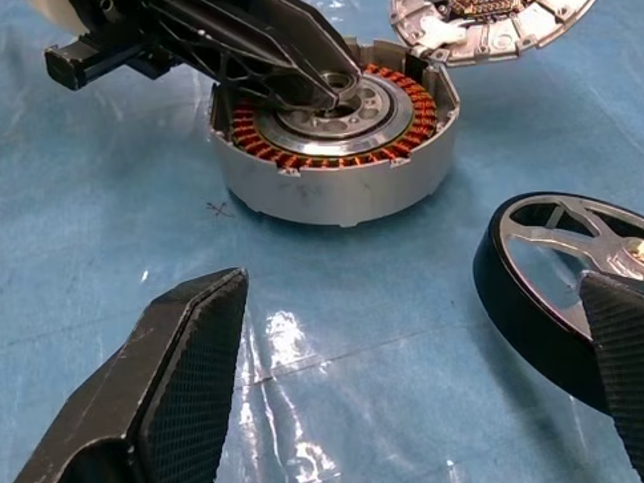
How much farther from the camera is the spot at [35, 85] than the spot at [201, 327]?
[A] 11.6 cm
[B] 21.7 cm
B
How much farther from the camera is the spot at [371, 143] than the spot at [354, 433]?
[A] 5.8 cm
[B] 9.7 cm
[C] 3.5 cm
C
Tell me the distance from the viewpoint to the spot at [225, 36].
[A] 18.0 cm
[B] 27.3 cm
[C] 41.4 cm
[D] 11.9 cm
A
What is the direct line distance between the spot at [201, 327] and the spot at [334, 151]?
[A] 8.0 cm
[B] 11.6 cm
B
